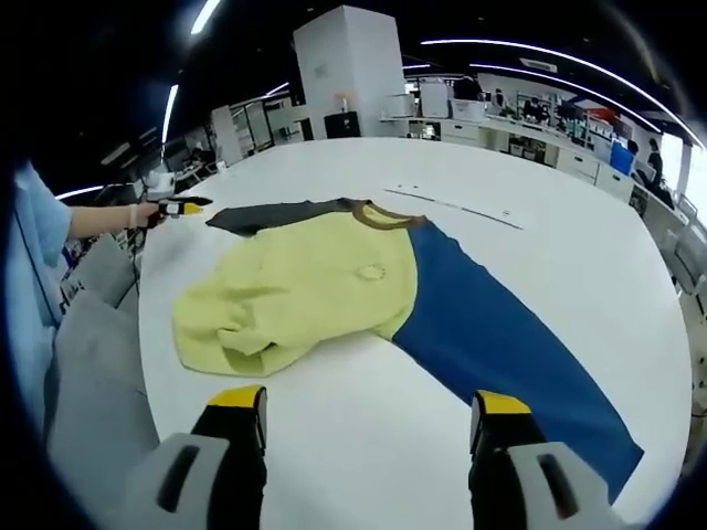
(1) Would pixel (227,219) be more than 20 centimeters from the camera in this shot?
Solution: Yes.
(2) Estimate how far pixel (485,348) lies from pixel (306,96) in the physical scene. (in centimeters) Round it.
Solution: About 358 centimeters.
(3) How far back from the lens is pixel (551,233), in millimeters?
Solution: About 302 millimeters.
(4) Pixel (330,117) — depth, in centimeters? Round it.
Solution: About 222 centimeters.
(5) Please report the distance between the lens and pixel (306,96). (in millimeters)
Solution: About 2395 millimeters.
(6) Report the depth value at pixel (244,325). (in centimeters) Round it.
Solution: About 24 centimeters.
